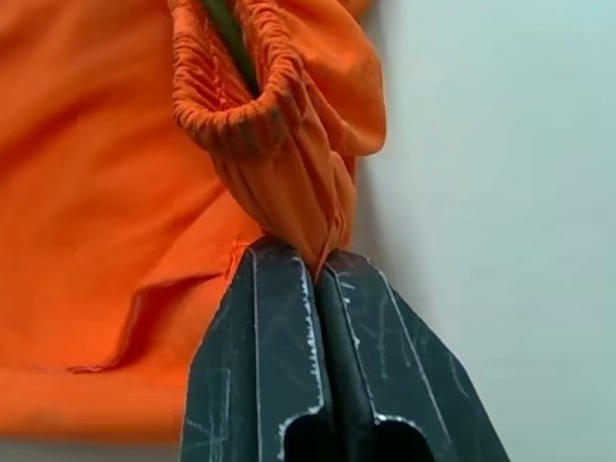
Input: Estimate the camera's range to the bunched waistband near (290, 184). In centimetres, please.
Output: 7.7 cm.
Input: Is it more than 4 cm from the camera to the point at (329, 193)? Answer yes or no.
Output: Yes
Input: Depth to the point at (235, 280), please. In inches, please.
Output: 2.9 in, roughly.
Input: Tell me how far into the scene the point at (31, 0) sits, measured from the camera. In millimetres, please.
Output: Around 260 mm.
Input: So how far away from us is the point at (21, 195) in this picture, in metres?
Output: 0.215 m or so.
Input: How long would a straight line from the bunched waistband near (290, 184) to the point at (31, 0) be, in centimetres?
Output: Roughly 24.5 cm in a straight line.
